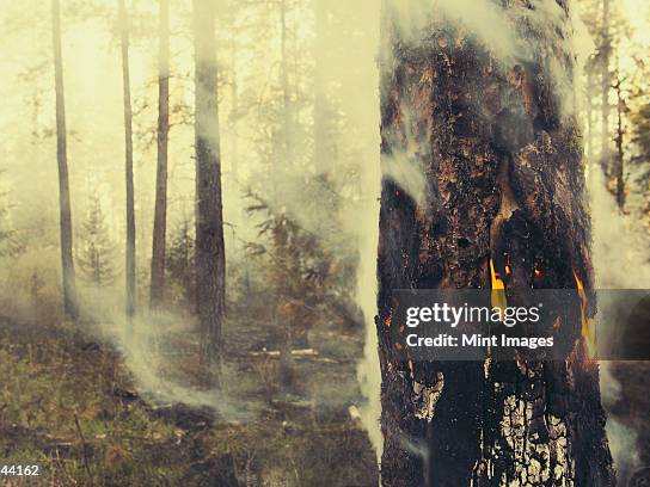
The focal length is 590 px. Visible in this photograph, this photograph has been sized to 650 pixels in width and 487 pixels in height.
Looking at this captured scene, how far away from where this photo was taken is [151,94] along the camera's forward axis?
7.56 metres

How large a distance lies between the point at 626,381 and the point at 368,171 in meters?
2.94

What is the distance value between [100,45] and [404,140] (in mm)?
6778

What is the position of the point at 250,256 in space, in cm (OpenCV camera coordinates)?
(-77, 13, 603)

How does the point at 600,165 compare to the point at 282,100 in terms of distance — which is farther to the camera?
the point at 282,100

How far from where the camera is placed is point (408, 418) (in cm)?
223

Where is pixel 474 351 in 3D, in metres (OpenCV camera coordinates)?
(0.53, 0.38, 2.08)

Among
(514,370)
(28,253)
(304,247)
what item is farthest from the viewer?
(28,253)

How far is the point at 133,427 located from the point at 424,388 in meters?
3.69

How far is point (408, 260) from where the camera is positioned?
2150 mm

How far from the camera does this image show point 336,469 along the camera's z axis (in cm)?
445

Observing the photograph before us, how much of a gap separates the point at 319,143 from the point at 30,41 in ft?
13.4

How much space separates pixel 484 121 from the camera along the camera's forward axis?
2011mm

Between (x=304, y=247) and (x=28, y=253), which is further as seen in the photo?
(x=28, y=253)

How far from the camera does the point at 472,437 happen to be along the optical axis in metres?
2.13

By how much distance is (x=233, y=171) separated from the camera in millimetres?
7479

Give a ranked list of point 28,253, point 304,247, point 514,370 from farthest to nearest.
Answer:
point 28,253, point 304,247, point 514,370

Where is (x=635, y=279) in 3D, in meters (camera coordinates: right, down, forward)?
(2.87, 0.34, 5.42)

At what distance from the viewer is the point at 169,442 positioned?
489cm

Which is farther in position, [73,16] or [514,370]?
[73,16]

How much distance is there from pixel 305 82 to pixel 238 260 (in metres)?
2.77

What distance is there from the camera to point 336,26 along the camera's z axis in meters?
6.96

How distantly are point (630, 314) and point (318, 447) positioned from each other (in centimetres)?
270
